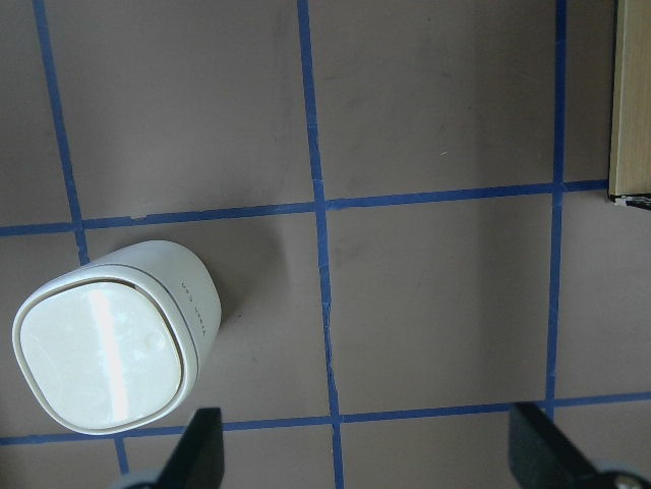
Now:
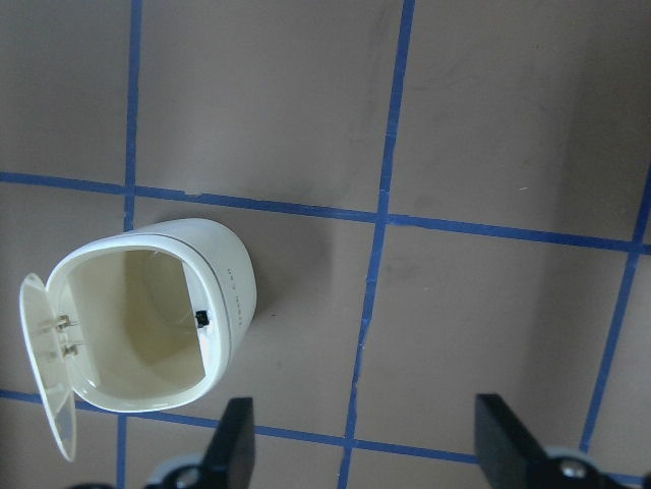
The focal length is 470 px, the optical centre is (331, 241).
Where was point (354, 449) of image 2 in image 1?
[342, 424]
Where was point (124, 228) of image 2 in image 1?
[81, 262]
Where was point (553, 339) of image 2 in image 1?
[501, 286]
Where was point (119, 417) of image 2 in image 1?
[115, 440]
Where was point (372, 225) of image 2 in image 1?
[313, 214]
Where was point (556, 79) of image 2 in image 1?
[454, 46]
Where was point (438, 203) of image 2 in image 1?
[370, 181]
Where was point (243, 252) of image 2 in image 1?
[196, 262]
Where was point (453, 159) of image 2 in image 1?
[374, 138]
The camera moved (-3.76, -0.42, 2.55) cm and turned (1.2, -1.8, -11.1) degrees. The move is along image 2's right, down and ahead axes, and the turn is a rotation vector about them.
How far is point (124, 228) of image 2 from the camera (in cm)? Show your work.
Match in image 1: (81, 262)
Lens distortion: small
With the camera's turn undone = (81, 262) rotated by (-1.2, 1.8, 11.1) degrees = (99, 225)
Parallax in x = 99 − 124 = -25 px
Pixels from centre = 99 − 331 = -232 px
Depth = (focal length × move right − pixels from centre × move ahead) / parallax = (470 × (-3.76) − (-232) × 2.55) / (-25) = (-1767.2 − (-591.6)) / (-25) = -1175.6 / (-25) = 47.0 cm
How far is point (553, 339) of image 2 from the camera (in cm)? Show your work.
Match in image 1: (501, 286)
Lens distortion: small
With the camera's turn undone = (501, 286) rotated by (-1.2, 1.8, 11.1) degrees = (505, 330)
Parallax in x = 505 − 553 = -48 px
Pixels from centre = 505 − 331 = 174 px
Depth = (focal length × move right − pixels from centre × move ahead) / parallax = (470 × (-3.76) − 174 × 2.55) / (-48) = (-1767.2 − 443.7) / (-48) = -2210.9 / (-48) = 46.1 cm
